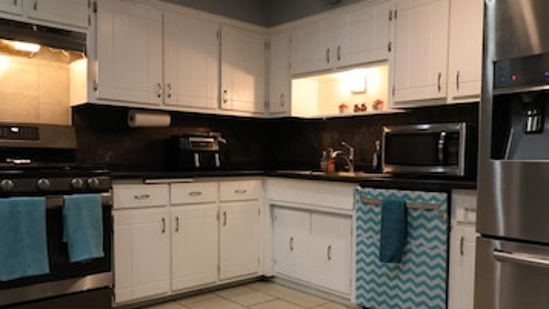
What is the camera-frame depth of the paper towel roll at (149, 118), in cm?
363.7
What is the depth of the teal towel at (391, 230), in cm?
288.1
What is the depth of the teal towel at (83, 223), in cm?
277.3
